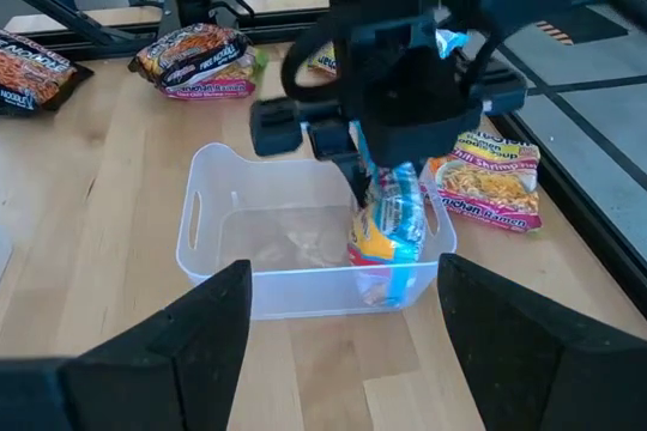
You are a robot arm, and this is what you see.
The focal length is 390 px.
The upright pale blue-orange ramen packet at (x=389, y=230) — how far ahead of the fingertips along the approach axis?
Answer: Approx. 15.5 centimetres
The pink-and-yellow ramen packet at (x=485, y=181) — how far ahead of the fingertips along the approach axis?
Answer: Approx. 26.3 centimetres
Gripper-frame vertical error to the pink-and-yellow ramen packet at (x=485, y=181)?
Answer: Down: 4.6 centimetres
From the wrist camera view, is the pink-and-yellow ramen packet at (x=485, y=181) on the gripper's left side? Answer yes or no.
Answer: No
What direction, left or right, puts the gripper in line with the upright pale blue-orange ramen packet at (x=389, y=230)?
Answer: Right
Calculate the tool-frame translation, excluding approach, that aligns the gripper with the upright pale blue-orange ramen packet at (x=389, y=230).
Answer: Right: 5.0 centimetres and down: 5.1 centimetres
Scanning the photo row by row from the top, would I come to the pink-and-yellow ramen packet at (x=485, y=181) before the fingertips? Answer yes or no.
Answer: Yes
